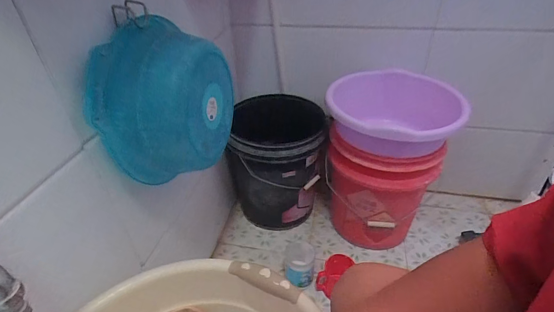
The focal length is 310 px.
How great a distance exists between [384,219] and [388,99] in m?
0.406

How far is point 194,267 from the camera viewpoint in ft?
1.614

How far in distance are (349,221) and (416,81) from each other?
516 millimetres

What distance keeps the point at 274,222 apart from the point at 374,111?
511mm

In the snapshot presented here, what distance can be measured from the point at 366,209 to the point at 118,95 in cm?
72.0

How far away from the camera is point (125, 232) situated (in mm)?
590

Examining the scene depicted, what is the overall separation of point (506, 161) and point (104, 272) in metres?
1.187

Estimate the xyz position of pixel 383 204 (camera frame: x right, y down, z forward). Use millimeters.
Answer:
(295, 134, 876)

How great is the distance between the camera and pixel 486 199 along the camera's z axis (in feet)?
3.874

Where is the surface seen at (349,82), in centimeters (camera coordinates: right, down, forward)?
(20.8, -21.2, 90.7)

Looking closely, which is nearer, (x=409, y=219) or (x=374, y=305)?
(x=374, y=305)

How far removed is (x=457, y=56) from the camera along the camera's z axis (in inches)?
34.51

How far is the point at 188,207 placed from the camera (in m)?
0.990

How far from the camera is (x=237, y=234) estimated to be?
113.1 centimetres

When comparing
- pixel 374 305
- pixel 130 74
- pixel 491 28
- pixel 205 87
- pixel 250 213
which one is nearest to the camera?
pixel 374 305

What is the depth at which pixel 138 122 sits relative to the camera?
18.29 inches

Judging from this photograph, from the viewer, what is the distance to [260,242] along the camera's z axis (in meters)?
1.072

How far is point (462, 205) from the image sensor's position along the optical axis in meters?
1.168

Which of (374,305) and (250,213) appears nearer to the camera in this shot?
(374,305)

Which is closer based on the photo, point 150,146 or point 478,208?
point 150,146

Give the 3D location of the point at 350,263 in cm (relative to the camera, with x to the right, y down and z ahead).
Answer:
(20.8, 30.1, 88.4)

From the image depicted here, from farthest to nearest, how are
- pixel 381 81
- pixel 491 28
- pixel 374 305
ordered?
pixel 381 81
pixel 491 28
pixel 374 305

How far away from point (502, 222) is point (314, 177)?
2.331ft
